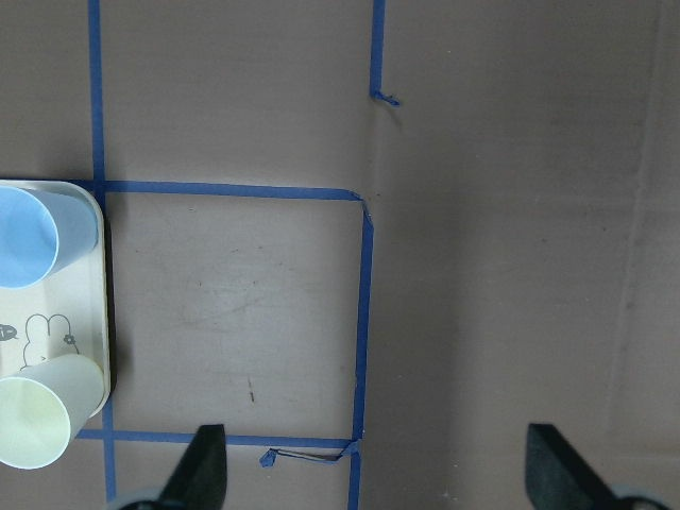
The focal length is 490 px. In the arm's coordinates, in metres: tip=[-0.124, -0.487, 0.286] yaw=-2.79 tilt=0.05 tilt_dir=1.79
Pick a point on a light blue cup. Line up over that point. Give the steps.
Light blue cup: pixel (36, 233)
Where the gripper would land: (358, 271)
Error right in the picture ≈ -0.289 m
Error up in the picture ≈ 0.040 m
Picture right, in the arm's axes = (cos(yaw), sin(yaw)) = (cos(-2.79), sin(-2.79)) = (-0.939, -0.344)
Picture up, in the arm's axes = (-sin(yaw), cos(yaw)) = (0.344, -0.939)
Move = error right × picture right + error up × picture up = -0.289 × (-0.939, -0.344) + 0.040 × (0.344, -0.939) = (0.285, 0.062) m
Goal = tip + move = (-0.124, -0.487) + (0.285, 0.062) = (0.161, -0.425) m
Distance to move = √(0.285² + 0.062²) = 0.292 m
Lined up to begin with (within 0.02 m)? 0.292 ≥ 0.02, so no
